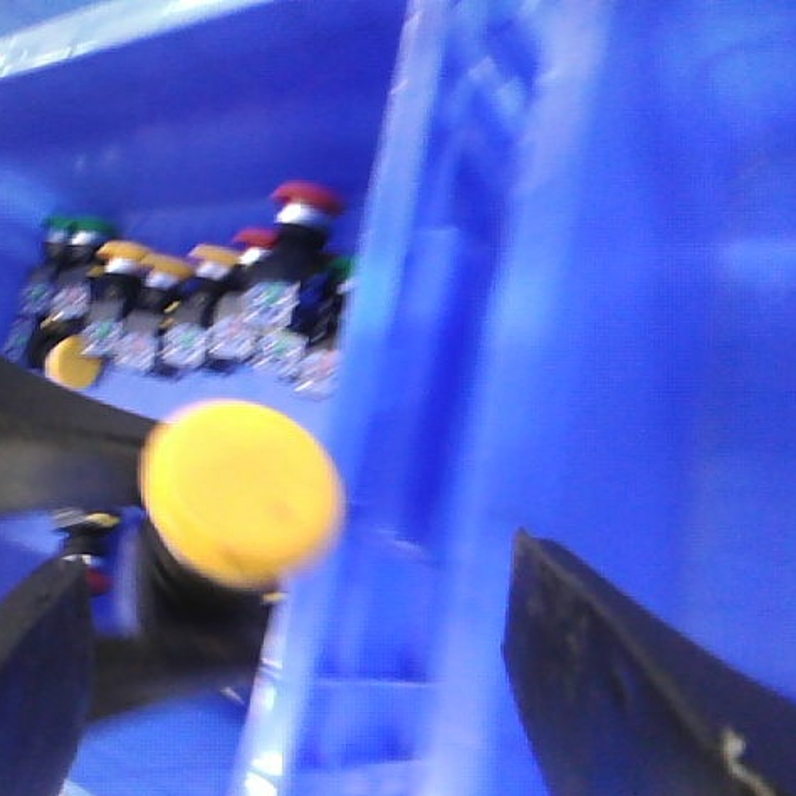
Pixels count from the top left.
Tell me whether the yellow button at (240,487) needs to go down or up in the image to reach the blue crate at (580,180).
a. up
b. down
a
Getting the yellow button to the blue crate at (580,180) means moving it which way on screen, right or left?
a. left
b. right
b
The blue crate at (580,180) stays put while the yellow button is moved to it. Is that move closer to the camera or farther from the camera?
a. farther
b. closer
a
